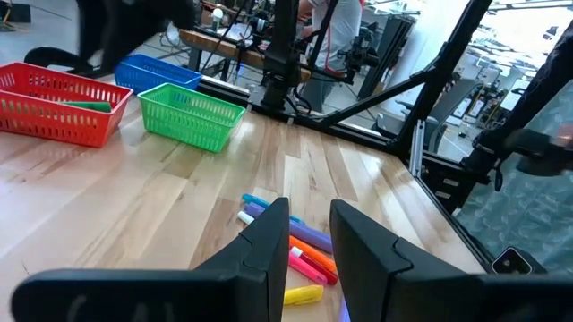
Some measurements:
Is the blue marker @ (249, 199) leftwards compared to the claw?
Yes.
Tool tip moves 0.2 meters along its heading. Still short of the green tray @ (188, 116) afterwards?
Yes.
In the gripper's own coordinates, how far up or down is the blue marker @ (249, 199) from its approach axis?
Down: 0.121 meters.
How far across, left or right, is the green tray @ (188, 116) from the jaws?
Left: 0.168 meters.
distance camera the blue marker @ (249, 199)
0.387 meters.
